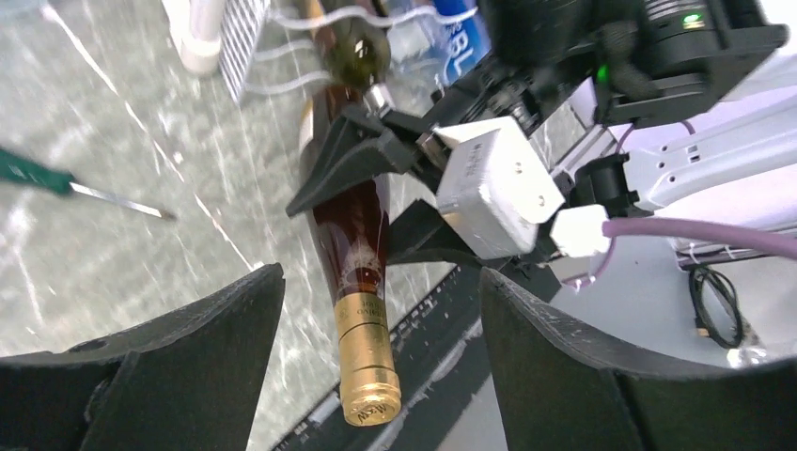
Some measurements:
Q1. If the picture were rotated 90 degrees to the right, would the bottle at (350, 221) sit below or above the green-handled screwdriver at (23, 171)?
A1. below

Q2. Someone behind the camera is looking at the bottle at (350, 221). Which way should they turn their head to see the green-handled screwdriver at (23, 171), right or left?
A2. left

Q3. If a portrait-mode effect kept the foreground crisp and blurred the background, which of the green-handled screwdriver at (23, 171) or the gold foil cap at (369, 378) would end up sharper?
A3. the gold foil cap

